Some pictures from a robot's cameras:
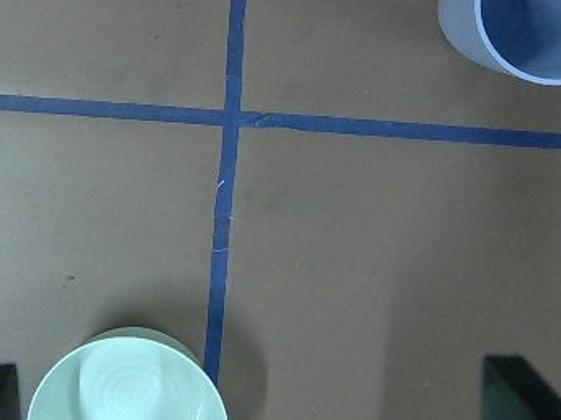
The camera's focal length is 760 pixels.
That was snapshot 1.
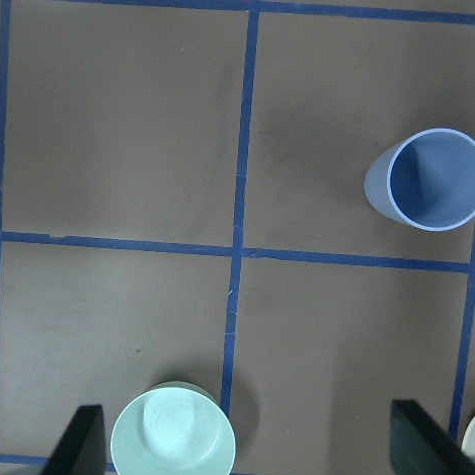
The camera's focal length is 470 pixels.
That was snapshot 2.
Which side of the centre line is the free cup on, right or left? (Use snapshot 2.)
Right
